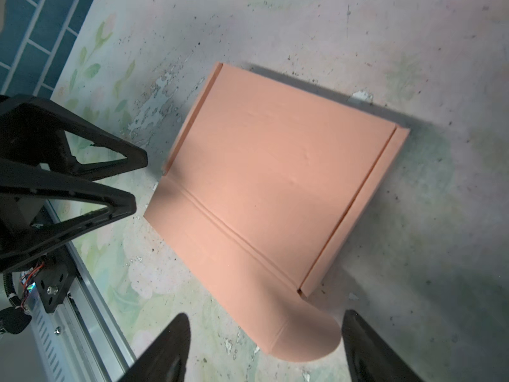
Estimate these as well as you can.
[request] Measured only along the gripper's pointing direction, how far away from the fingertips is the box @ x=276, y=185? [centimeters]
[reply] 6.5
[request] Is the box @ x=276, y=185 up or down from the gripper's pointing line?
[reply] up
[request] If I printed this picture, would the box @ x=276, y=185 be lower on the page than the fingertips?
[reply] no
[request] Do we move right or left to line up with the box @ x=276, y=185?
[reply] right
